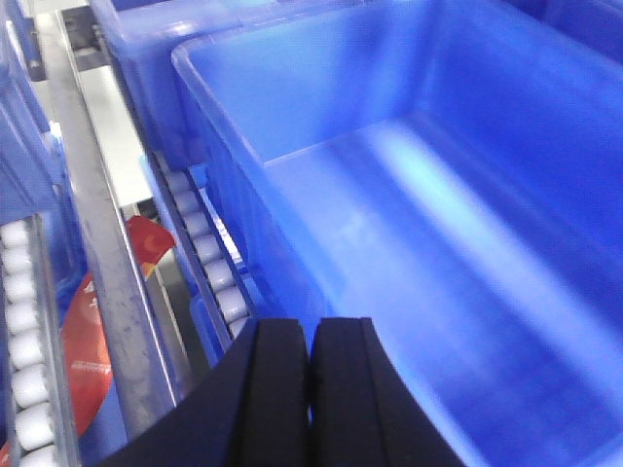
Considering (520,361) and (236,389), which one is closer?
(236,389)

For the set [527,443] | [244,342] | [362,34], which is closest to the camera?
[244,342]

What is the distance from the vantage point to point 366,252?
18.28 inches

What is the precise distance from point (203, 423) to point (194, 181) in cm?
50.6

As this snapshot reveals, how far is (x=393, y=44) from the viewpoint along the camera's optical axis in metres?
0.525

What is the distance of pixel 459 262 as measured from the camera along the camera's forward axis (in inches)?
18.02

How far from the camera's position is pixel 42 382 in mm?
402

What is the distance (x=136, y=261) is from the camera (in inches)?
17.00

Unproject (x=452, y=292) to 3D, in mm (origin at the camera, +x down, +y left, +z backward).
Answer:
(73, -138, -437)

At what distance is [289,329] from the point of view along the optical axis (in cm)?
10.9

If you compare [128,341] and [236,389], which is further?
[128,341]

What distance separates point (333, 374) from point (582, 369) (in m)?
0.383

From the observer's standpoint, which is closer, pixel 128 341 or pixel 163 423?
pixel 163 423

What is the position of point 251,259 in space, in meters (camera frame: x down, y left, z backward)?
(0.044, 0.045, -0.443)

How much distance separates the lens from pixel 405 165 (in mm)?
542

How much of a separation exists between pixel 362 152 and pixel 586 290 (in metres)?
0.263

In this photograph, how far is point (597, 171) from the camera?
17.14 inches

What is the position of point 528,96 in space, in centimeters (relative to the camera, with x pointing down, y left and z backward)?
(-11.2, -22.1, -46.9)

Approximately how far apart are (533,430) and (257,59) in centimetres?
39.2

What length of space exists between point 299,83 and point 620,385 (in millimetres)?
387

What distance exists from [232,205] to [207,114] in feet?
0.329

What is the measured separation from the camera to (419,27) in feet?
1.733

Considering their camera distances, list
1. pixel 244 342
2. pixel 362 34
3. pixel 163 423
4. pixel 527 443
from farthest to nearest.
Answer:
1. pixel 362 34
2. pixel 527 443
3. pixel 244 342
4. pixel 163 423
